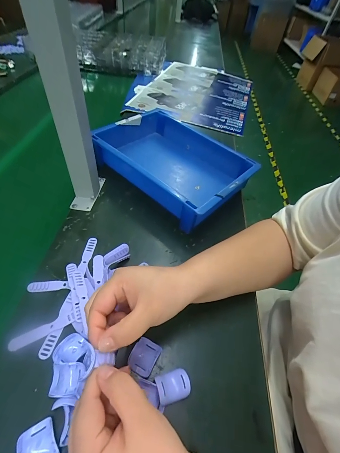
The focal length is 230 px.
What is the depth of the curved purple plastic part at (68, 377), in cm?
24.8
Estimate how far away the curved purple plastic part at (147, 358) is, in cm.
27.8
